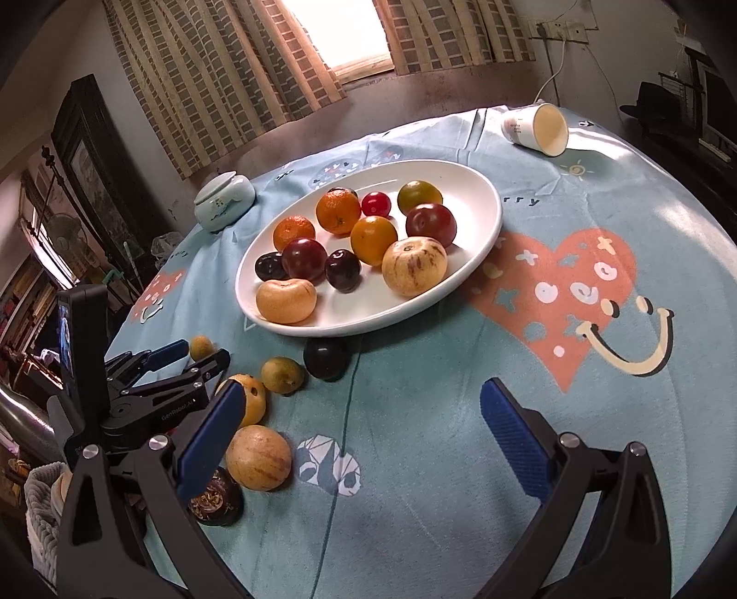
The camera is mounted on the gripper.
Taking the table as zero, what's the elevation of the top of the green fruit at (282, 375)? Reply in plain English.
Measured up from the table, the highest point of the green fruit at (282, 375) is at 0.8 inches.
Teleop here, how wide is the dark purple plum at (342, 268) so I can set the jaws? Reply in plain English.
To grasp the dark purple plum at (342, 268), the gripper must open about 1.1 inches.
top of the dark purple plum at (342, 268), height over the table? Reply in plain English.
The top of the dark purple plum at (342, 268) is 1.2 inches above the table.
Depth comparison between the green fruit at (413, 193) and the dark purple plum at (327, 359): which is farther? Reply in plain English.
Comparing the dark purple plum at (327, 359) and the green fruit at (413, 193), the more distant object is the green fruit.
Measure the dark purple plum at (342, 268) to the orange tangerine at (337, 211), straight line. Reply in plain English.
The actual distance between the dark purple plum at (342, 268) and the orange tangerine at (337, 211) is close to 3.2 inches.
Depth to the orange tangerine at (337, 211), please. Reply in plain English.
The orange tangerine at (337, 211) sits 10.5 inches from the camera.
